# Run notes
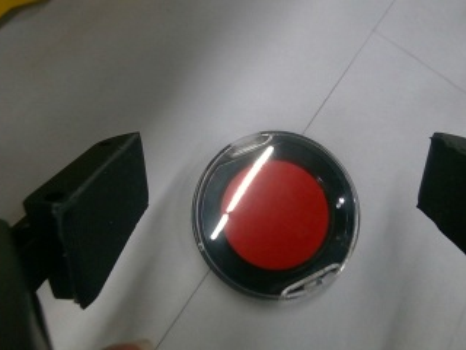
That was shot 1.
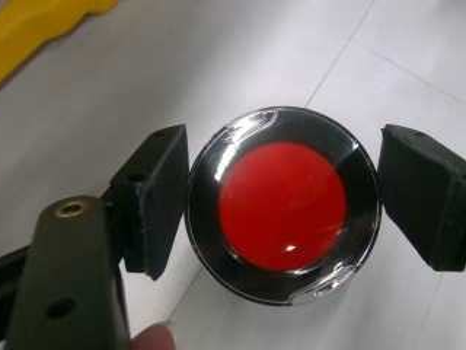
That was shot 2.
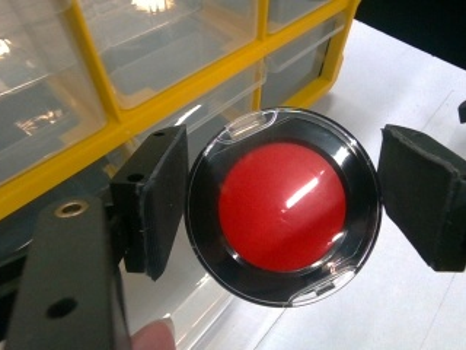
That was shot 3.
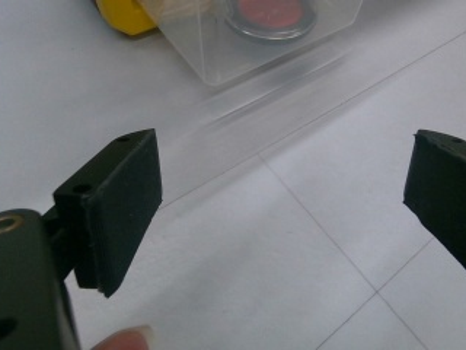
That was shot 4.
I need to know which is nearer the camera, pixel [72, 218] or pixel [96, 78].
Pixel [72, 218]
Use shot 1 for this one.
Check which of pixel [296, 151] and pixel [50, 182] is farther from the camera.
Pixel [296, 151]
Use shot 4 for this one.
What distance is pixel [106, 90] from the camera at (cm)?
20.0 cm
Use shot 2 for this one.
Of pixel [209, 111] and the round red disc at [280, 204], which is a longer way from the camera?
Pixel [209, 111]
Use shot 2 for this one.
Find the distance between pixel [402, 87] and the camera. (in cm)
16.2 cm
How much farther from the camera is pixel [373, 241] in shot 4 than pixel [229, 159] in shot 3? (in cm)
6.0 cm
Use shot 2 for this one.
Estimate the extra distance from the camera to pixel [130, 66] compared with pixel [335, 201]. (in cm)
7.6 cm
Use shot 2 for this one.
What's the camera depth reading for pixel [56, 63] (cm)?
16.3 cm
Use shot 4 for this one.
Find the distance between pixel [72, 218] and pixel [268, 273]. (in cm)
9.4 cm
